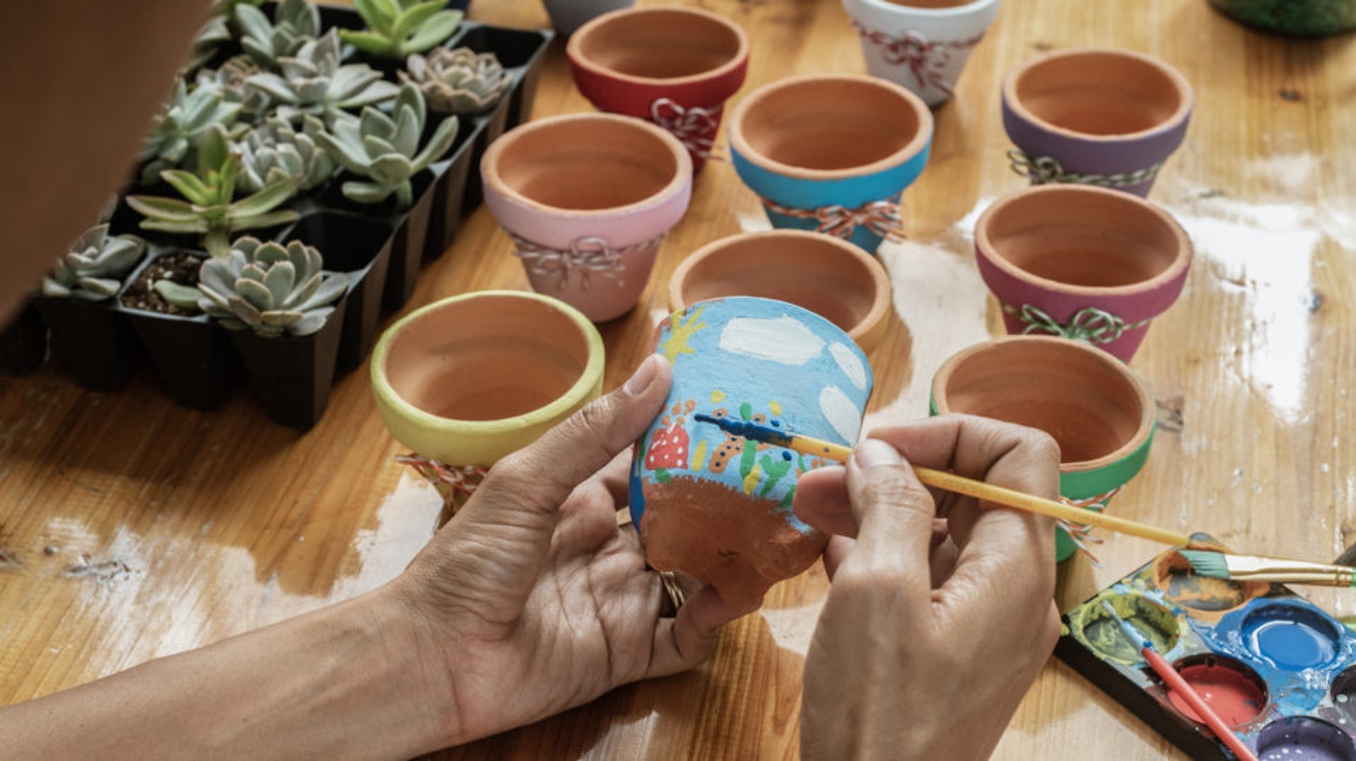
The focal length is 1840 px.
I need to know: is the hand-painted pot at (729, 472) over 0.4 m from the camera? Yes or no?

yes

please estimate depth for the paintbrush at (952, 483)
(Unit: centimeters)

52 cm

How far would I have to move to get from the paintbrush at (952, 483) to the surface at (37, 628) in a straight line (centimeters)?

30 cm

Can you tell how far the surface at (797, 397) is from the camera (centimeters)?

55 cm

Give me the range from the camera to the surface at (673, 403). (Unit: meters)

0.56 m

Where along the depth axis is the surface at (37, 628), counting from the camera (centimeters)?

60 cm

